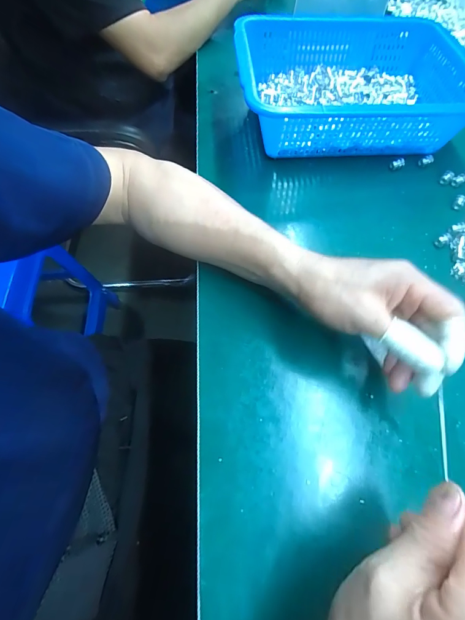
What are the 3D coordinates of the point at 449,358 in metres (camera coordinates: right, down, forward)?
(0.155, 0.033, 0.243)

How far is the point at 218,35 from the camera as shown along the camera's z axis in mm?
559

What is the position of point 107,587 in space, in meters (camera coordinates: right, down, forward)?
(-0.127, 0.281, 0.413)

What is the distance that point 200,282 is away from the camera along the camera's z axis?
0.351 meters

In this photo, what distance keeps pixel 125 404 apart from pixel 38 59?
69.5 cm

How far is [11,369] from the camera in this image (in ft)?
0.933

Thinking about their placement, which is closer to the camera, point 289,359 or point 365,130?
point 289,359

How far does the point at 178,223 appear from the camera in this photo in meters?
0.327

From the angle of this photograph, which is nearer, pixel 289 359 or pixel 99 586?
pixel 289 359

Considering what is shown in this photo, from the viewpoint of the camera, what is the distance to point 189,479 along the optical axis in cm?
50.7

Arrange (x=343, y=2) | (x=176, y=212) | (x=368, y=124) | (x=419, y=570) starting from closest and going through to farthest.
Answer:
(x=419, y=570), (x=176, y=212), (x=368, y=124), (x=343, y=2)

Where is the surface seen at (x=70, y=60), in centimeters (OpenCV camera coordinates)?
(-31.9, -49.6, 63.4)

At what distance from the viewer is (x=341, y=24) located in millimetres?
438

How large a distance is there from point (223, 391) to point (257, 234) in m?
0.140

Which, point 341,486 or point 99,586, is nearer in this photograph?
point 341,486

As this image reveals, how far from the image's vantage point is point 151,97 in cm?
70.2

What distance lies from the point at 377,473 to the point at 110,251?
1001mm

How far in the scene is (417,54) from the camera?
0.451 metres

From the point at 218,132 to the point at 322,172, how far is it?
17.4 centimetres

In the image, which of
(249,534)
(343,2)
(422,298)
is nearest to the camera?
(422,298)

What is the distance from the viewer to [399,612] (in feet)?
0.571

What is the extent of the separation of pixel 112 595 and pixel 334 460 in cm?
29.9

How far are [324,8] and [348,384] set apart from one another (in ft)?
1.629
